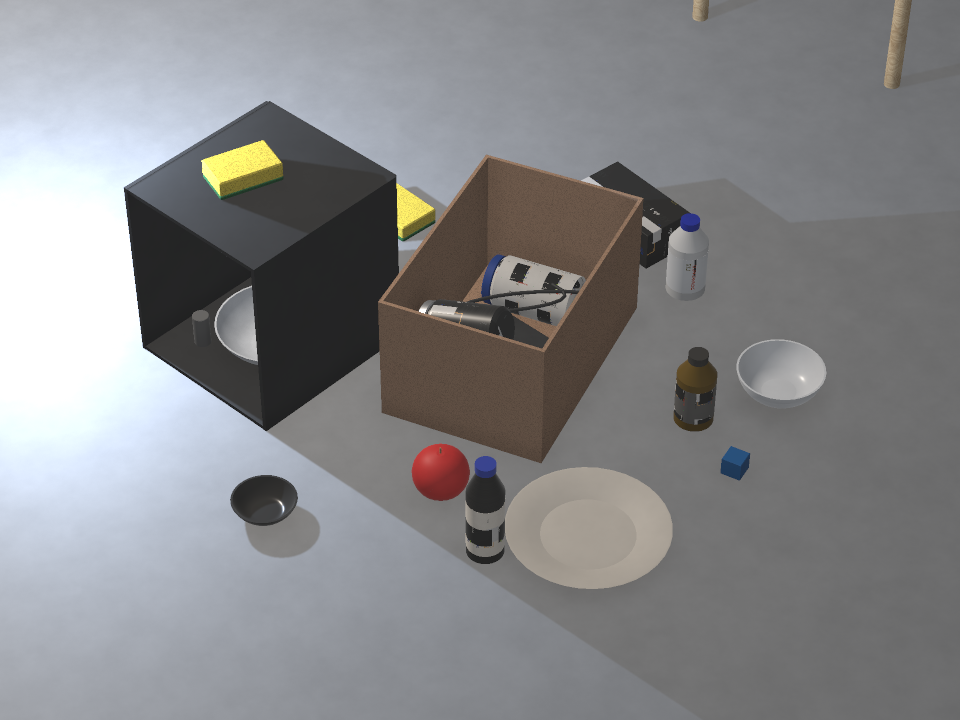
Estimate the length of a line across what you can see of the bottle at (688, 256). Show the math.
Physical span ≈ 6.0 cm
Edges: (668, 255), (707, 258)
Apparent span = √((707 − 668)² + (258 − 255)²) = 39 px
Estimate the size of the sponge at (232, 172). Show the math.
Physical span ≈ 10.8 cm
Edges: (207, 181), (277, 158)
Apparent span = √((277 − 207)² + (181 − 158)²) = 74 px
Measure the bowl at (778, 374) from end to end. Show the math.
Physical span ≈ 13.0 cm
Edges: (738, 374), (825, 374)
Apparent span = 825 − 738 = 87 px
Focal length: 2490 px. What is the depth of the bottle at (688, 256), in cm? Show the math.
Depth = focal length × physical span / apparent span = 2490 × 6.0 / 39 = 383.1 cm
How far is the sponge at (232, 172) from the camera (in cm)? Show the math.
Depth = focal length × physical span / apparent span = 2490 × 10.8 / 74 = 363.4 cm
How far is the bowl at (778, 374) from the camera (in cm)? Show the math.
Depth = focal length × physical span / apparent span = 2490 × 13.0 / 87 = 372.1 cm
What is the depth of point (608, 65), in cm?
438.8
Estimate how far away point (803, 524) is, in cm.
356.4
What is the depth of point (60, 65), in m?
4.38
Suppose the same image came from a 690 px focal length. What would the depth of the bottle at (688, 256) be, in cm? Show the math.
Depth = focal length × physical span / apparent span = 690 × 6.0 / 39 = 106.2 cm
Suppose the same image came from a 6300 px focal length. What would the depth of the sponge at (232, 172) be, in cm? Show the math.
Depth = focal length × physical span / apparent span = 6300 × 10.8 / 74 = 919.5 cm
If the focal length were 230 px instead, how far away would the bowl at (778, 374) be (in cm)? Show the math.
Depth = focal length × physical span / apparent span = 230 × 13.0 / 87 = 34.4 cm
